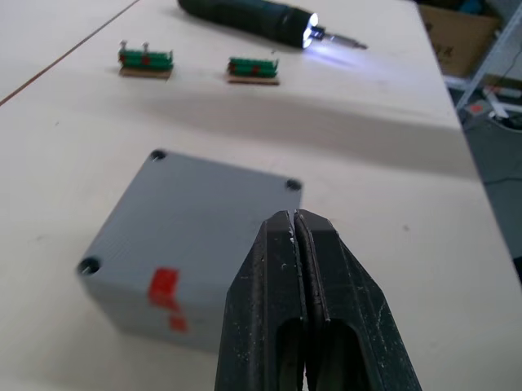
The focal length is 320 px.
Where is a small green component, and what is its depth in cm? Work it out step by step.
Position in the image: (240, 67)
Endpoints: (227, 66), (276, 69)
Size in the image = √((276 - 227)² + (69 - 66)²) = 49 px
Real size ≈ 4.7 cm
Distance = focal length × real size / size in the image = 320 × 4.7 / 49 = 30.7 cm
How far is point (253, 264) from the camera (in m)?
0.07
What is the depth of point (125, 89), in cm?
27.7
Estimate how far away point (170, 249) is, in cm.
12.3
